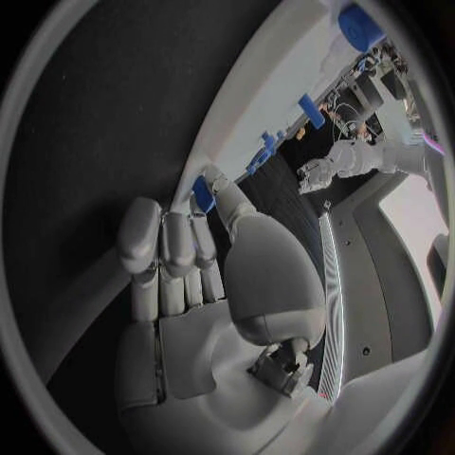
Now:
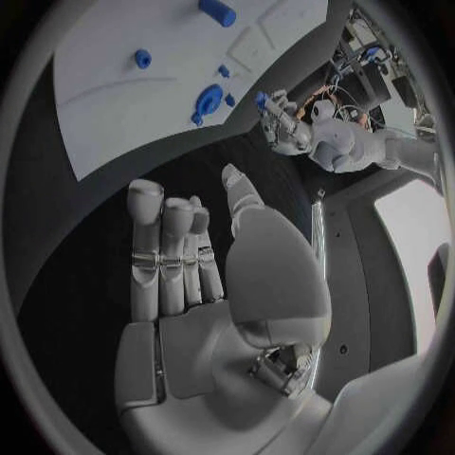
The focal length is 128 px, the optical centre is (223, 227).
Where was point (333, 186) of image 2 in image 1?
[337, 195]
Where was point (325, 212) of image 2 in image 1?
[333, 223]
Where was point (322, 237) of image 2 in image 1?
[333, 248]
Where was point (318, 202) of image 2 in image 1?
[325, 214]
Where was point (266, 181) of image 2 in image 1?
[278, 204]
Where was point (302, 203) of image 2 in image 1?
[310, 217]
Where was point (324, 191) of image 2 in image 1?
[330, 203]
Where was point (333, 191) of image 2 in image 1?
[338, 201]
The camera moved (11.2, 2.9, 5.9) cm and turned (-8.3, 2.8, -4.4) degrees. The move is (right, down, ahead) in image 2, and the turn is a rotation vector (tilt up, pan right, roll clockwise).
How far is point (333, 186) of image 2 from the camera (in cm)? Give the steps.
Match in image 1: (337, 195)
Lens distortion: too large to triangulate
Depth by eye: about 218.6 cm
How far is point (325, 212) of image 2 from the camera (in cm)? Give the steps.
Match in image 1: (333, 223)
Lens distortion: too large to triangulate
Depth by eye: about 213.3 cm
